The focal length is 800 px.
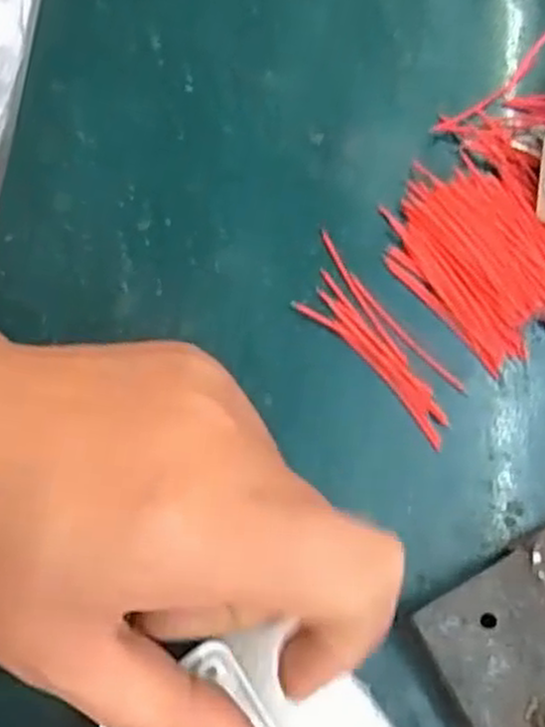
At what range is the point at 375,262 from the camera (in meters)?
0.27

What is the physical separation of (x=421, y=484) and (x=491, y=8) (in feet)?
0.60

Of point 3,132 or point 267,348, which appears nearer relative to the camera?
point 267,348

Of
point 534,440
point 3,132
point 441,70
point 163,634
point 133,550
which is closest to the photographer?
point 133,550

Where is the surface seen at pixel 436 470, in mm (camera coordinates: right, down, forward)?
(52, 34, 253)

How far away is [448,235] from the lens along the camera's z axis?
26.9cm

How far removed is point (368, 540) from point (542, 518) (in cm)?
11.1

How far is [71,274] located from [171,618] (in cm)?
12.7

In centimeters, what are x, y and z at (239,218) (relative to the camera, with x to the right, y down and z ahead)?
(-1.1, -5.0, 27.7)

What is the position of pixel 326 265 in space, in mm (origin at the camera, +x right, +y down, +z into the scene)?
(18, -33, 271)

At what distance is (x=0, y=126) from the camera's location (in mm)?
443

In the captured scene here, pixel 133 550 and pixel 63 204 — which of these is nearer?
pixel 133 550

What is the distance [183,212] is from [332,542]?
0.15 m

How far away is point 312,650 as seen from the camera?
174mm

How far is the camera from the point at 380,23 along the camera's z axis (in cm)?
29.8

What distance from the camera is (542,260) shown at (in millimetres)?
261

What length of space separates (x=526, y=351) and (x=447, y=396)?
30 mm

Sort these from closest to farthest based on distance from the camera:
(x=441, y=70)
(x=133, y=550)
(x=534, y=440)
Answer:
(x=133, y=550), (x=534, y=440), (x=441, y=70)

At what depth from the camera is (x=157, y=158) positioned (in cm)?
28.1

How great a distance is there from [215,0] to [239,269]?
109 millimetres

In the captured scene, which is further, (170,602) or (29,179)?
(29,179)

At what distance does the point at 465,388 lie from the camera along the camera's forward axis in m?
0.26

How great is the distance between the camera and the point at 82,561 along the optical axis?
16.1 centimetres
